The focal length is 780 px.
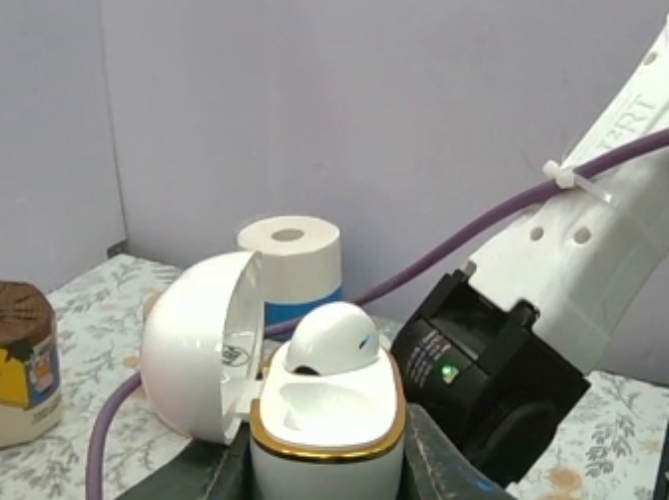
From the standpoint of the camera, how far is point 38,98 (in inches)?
36.47

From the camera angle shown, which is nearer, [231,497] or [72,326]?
[231,497]

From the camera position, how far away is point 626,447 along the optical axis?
0.686m

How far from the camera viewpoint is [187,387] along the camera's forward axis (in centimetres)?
10.3

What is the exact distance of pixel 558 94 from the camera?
0.775m

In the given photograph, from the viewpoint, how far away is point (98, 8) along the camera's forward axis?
98.5cm

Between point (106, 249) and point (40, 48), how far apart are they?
28.1 centimetres

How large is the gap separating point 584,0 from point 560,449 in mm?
411

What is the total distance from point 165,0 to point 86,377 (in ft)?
1.485

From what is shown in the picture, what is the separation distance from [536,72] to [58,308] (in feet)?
1.943

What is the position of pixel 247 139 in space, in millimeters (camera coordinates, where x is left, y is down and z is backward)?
(106, -131, -958)

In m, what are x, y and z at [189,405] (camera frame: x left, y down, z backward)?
(0.020, 0.021, -0.104)

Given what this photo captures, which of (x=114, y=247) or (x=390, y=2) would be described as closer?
(x=390, y=2)

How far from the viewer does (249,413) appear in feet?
0.380

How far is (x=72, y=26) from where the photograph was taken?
95.2 centimetres

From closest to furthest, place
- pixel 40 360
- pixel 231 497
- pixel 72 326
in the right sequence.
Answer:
pixel 231 497 < pixel 40 360 < pixel 72 326

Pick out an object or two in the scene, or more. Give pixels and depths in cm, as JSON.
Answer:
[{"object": "seated earbud", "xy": [334, 338], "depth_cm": 12.9}, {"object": "charging case", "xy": [326, 479], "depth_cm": 10.2}]

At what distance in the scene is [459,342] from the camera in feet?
1.134
